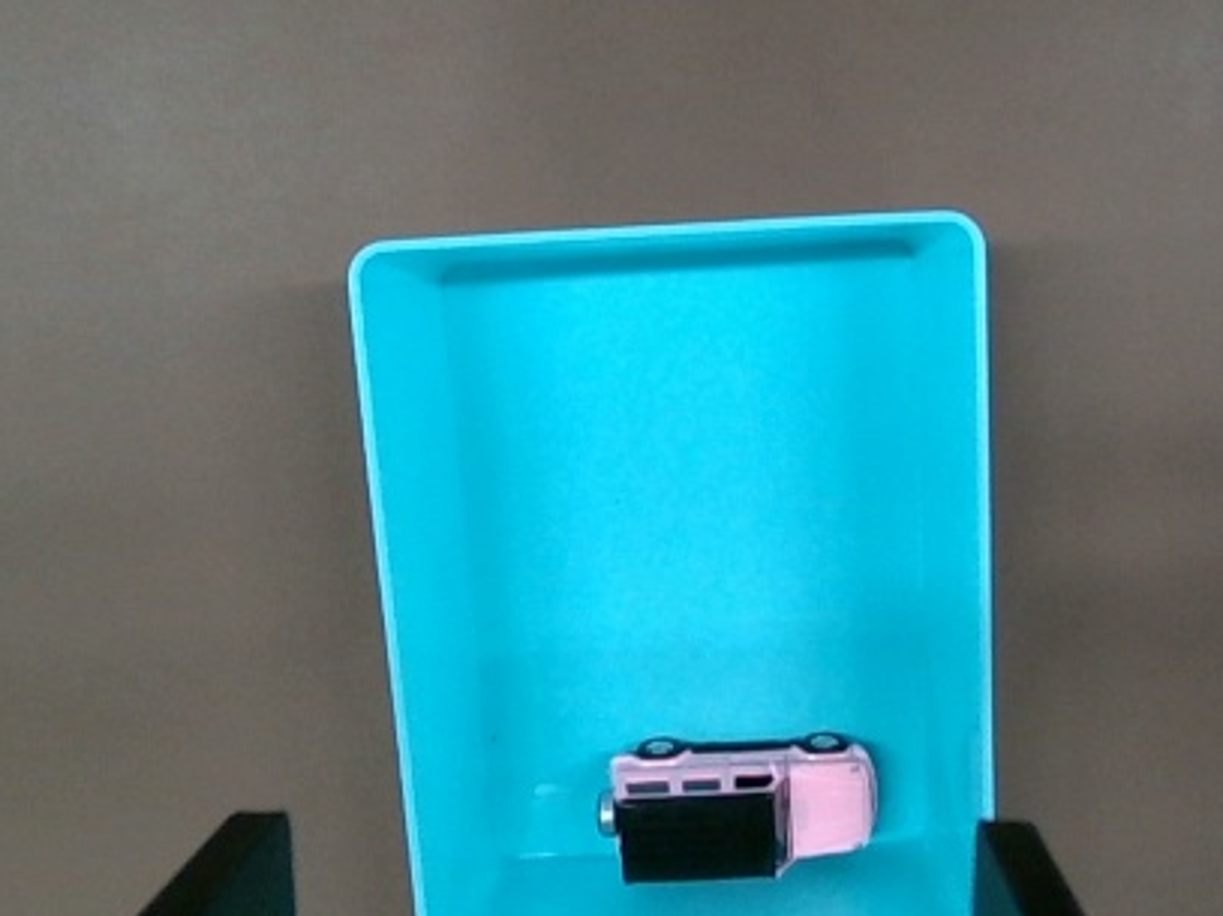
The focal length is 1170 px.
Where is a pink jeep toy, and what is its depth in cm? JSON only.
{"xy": [695, 809], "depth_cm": 51.9}
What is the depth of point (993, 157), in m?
0.52
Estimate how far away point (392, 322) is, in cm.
46.7
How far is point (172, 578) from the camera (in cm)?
55.2
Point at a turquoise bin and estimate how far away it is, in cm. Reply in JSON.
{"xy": [674, 461], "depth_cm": 53.9}
